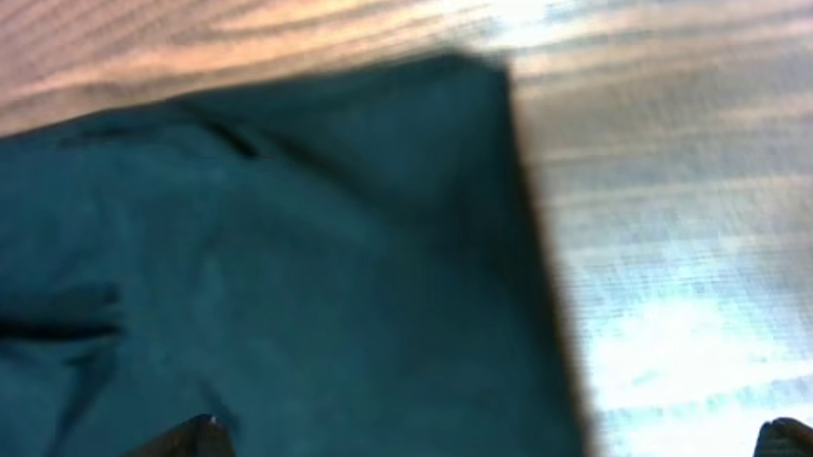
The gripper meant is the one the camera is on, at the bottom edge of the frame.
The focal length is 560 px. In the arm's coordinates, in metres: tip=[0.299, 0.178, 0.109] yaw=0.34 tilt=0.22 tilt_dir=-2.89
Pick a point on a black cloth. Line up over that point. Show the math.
Black cloth: pixel (242, 254)
Spot straight below the gripper: (566, 211)
Error right in the image ≈ -0.136 m
Error up in the image ≈ -0.030 m
Image right, in the arm's axes = (cos(yaw), sin(yaw)) = (cos(0.34), sin(0.34)) = (0.943, 0.333)
Image up, in the arm's axes = (-sin(yaw), cos(yaw)) = (-0.333, 0.943)
Move = error right × image right + error up × image up = -0.136 × (0.943, 0.333) + (-0.030) × (-0.333, 0.943) = (-0.118, -0.074) m
Target = tip + move = (0.299, 0.178) + (-0.118, -0.074) = (0.181, 0.104) m
Distance to move = √((-0.118)² + (-0.074)²) = 0.139 m
Lined up to begin with (within 0.02 m)? 0.139 ≥ 0.02, so no
